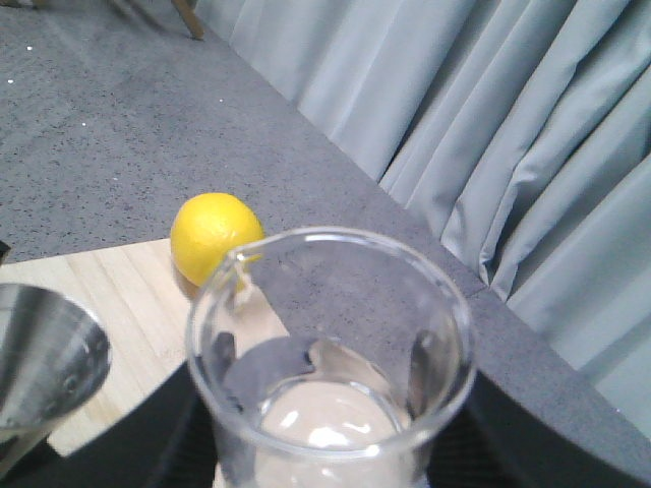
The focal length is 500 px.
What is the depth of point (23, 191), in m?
0.40
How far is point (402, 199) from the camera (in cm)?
67.7
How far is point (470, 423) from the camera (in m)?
0.08
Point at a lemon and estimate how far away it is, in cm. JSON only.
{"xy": [214, 223], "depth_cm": 33.9}
